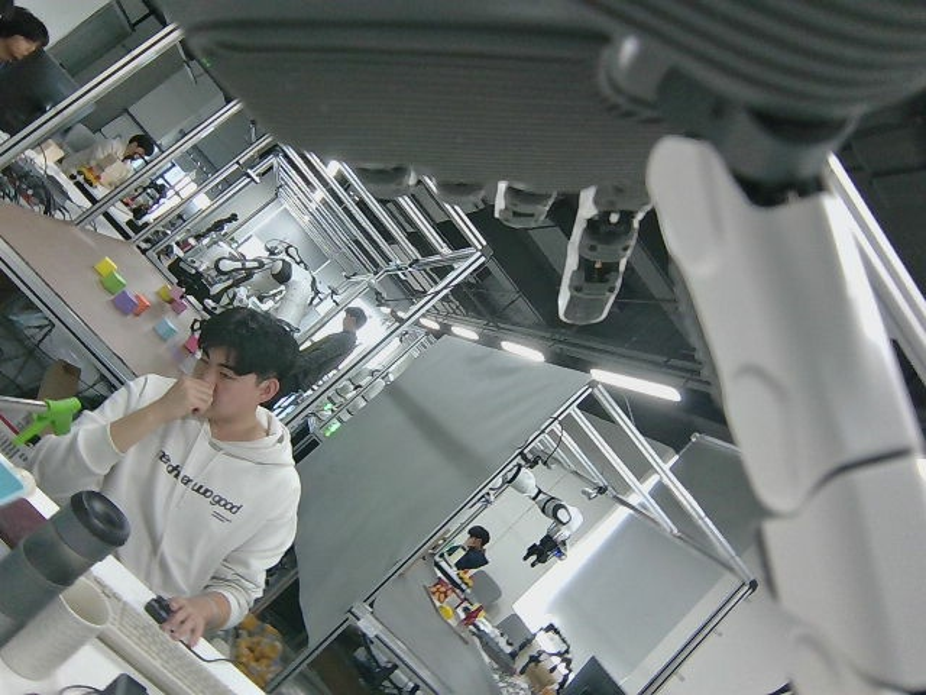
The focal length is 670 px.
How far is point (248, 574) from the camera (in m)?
1.413
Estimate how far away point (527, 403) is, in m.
2.783
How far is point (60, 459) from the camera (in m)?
1.297
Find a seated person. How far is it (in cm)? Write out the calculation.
Position in the image: (188, 478)
Edges: (142, 376), (276, 564)
Span in pixels = sqrt((276 - 142)^2 + (564 - 376)^2) = 231 px
Real span ≈ 50.3 cm
Distance from the camera = focal length * real span / span in pixels = 670 * 50.3 / 231 = 145.9 cm
